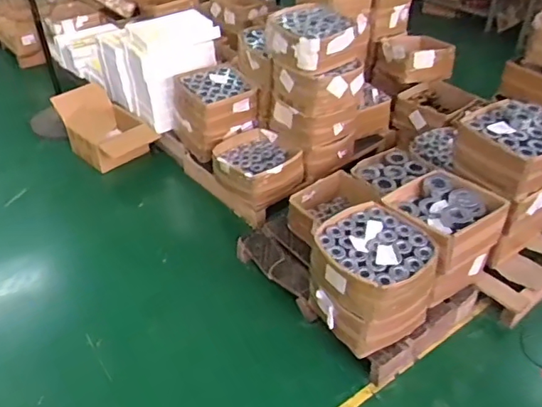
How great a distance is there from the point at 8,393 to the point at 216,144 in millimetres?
1313

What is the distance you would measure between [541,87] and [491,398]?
59.07 inches

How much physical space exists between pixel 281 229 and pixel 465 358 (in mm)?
854

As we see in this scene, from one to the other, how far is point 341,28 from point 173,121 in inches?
36.07

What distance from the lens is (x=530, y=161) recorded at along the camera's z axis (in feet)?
5.629

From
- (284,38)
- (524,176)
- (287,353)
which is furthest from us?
(284,38)

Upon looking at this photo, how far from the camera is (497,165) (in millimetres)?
1805

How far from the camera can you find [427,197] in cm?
192.1

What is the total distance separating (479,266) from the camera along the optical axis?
1914 millimetres

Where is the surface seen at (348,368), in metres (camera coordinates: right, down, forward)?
(0.263, 0.562, 1.796)

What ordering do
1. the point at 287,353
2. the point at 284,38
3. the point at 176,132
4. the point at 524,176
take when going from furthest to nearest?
the point at 176,132, the point at 284,38, the point at 287,353, the point at 524,176

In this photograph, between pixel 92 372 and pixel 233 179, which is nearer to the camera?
pixel 92 372

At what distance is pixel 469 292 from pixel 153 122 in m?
1.661

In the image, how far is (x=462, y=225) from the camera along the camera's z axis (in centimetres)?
172.8

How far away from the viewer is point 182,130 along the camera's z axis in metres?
2.542

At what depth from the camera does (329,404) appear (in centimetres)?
183.2

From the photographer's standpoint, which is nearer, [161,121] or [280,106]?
[280,106]

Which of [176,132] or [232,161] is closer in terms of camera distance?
[232,161]

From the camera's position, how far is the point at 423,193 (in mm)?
1930

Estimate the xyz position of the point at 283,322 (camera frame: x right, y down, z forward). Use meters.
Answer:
(0.048, 0.461, 2.033)

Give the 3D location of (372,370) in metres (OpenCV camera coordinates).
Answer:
(0.336, 0.553, 1.745)

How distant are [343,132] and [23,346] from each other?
153.3 cm

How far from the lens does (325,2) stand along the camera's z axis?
8.506ft
